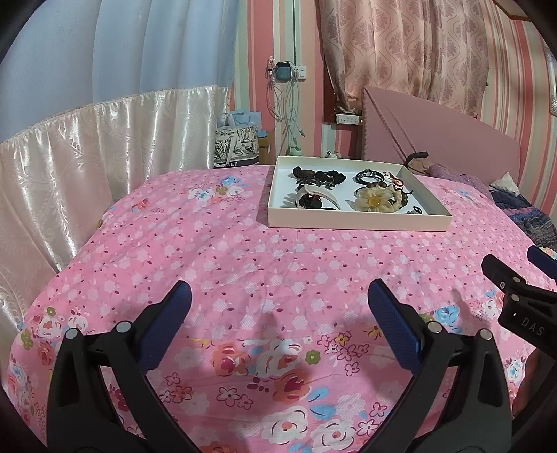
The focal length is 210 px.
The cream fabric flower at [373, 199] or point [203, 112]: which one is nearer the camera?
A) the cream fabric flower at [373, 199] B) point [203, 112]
A) the cream fabric flower at [373, 199]
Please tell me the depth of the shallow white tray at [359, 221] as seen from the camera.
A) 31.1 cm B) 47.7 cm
A) 31.1 cm
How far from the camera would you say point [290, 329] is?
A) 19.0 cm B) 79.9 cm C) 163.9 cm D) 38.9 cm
A) 19.0 cm
